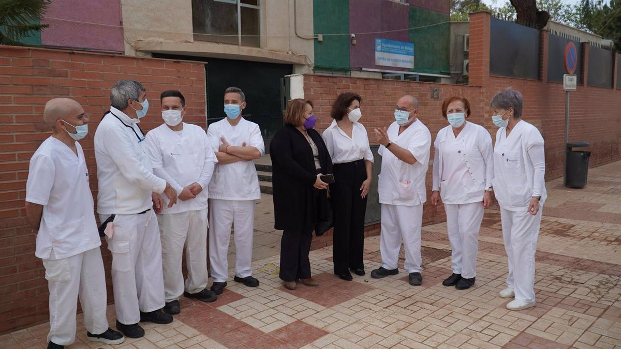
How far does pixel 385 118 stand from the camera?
7633 millimetres

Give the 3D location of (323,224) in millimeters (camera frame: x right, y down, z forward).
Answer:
(135, 534, 5262)

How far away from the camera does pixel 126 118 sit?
13.1 feet

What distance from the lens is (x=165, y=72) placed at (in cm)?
500

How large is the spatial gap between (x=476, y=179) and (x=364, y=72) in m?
12.5

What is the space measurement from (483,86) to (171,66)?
6582 millimetres

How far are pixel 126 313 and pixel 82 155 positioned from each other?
1.32m

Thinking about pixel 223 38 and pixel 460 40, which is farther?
pixel 460 40

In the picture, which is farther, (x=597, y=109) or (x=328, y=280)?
(x=597, y=109)

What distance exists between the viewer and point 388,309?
458 cm

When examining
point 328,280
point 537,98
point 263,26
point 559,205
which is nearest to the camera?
point 328,280

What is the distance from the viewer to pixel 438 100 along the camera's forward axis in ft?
27.9

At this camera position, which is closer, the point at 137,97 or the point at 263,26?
the point at 137,97

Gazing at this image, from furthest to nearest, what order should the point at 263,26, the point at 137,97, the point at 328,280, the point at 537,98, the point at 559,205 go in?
the point at 263,26, the point at 537,98, the point at 559,205, the point at 328,280, the point at 137,97

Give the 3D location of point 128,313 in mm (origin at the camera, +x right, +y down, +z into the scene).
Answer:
(-1481, 1129, 4027)

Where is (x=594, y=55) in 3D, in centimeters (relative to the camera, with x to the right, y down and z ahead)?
(861, -361, 1502)

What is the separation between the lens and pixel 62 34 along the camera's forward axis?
1049cm

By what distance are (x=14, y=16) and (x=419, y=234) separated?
15.1 ft

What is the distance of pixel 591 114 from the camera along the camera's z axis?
49.3 feet

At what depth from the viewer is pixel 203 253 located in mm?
4840

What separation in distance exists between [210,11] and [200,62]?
28.8ft

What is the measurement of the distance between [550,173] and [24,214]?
1224 cm

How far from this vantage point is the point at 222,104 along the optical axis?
13703mm
